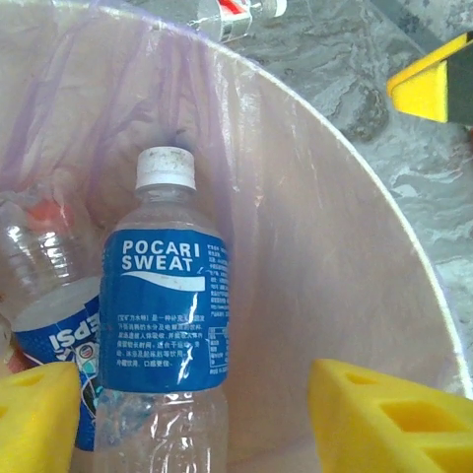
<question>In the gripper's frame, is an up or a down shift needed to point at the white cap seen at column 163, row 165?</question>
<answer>up</answer>
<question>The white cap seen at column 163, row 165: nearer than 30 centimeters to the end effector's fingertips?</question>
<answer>yes</answer>
